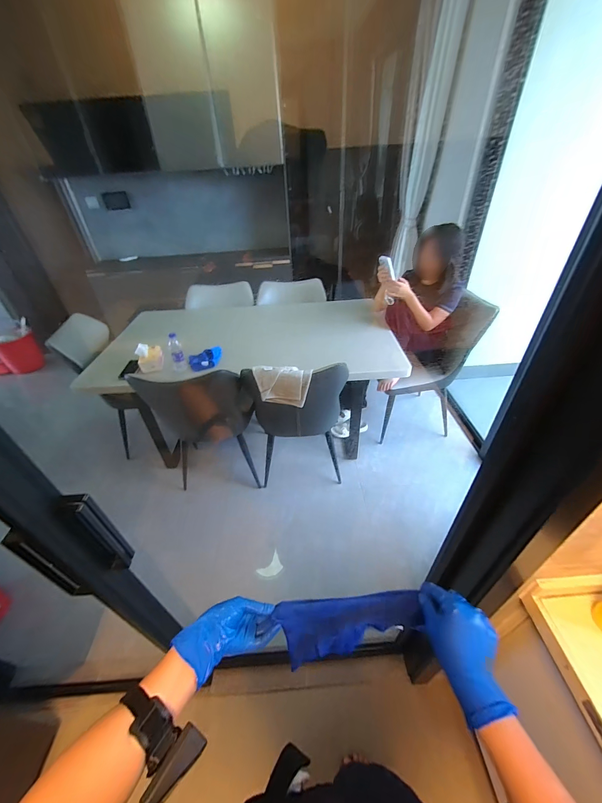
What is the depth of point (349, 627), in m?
0.494
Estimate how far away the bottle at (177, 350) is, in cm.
141.3
